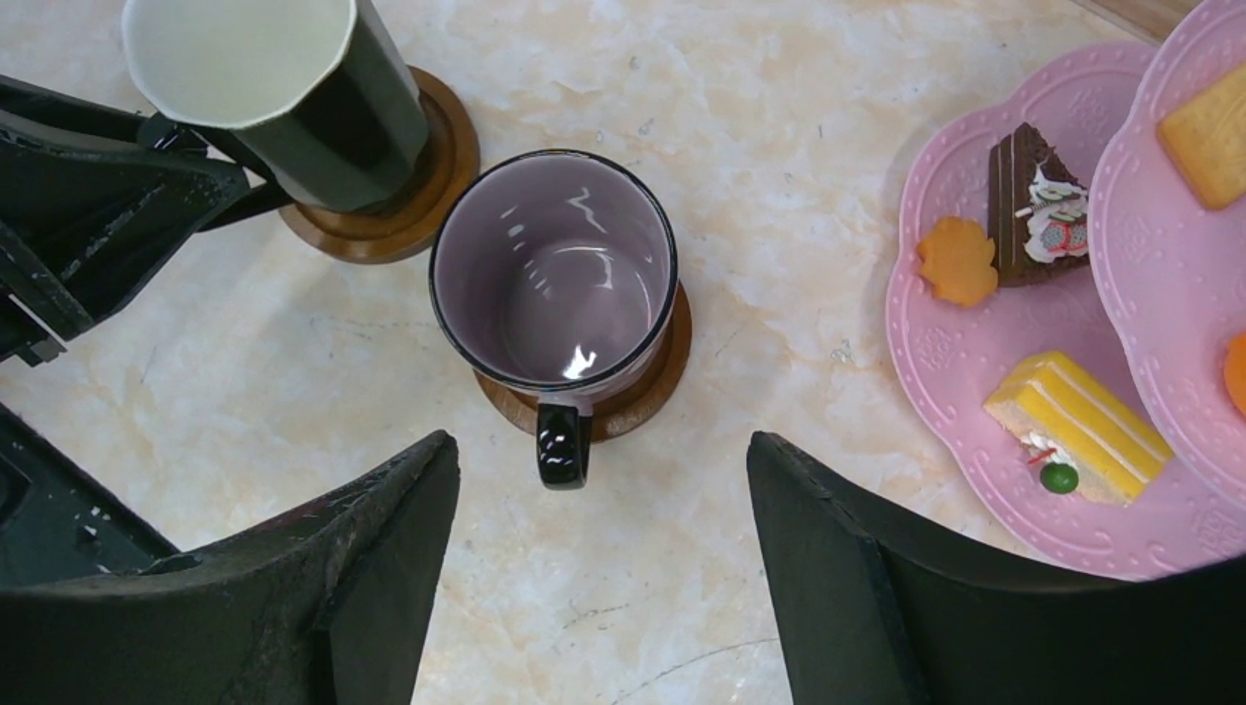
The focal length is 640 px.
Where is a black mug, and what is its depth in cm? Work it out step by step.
Position in the image: (278, 74)
Opposite edges: (156, 107), (419, 107)
Size in the image = 419 - 156 = 263 px
Physical size ≈ 9.3 cm
Distance from the camera = focal length × physical size / size in the image = 640 × 9.3 / 263 = 22.6 cm
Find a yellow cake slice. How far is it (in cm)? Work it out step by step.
Position in the image: (1057, 410)
Opposite edges: (1053, 459), (1110, 393)
Size in the image = √((1110 - 1053)² + (459 - 393)²) = 87 px
Physical size ≈ 3.7 cm
Distance from the camera = focal length × physical size / size in the image = 640 × 3.7 / 87 = 27.2 cm
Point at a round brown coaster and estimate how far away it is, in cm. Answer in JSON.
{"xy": [356, 238], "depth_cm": 32.0}
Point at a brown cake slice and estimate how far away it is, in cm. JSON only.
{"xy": [1023, 153], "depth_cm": 28.6}
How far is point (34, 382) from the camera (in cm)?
32.3
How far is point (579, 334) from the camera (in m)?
0.294
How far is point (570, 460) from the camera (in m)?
0.226
